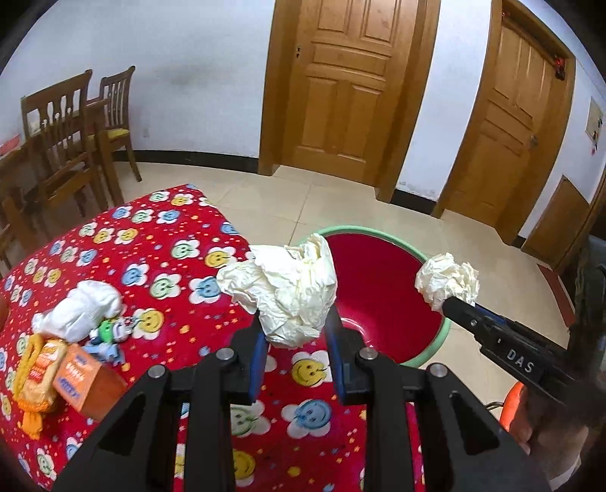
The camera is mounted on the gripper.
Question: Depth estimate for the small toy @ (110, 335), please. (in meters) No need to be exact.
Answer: The camera is 0.15m from the small toy @ (110, 335).

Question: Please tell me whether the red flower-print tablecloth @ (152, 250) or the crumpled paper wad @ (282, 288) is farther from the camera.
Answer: The red flower-print tablecloth is deeper.

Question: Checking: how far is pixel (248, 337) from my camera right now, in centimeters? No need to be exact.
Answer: Looks like 9cm.

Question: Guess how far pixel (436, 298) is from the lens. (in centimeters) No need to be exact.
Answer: Roughly 17cm from the viewpoint.

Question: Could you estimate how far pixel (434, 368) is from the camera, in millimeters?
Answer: Looks like 62mm.

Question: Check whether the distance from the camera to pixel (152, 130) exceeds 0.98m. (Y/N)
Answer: Y

